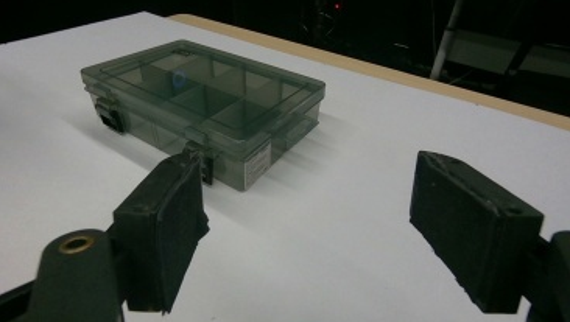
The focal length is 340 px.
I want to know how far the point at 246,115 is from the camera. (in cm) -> Close to 29.5 cm.
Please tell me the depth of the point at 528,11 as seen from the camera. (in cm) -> Somewhere near 142.4 cm.
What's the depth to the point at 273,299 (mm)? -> Approximately 199 mm.
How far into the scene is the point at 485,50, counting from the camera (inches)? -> The depth is 58.1 in.
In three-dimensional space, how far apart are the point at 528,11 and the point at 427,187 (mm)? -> Best guess: 1780 mm.
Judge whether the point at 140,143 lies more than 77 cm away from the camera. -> no
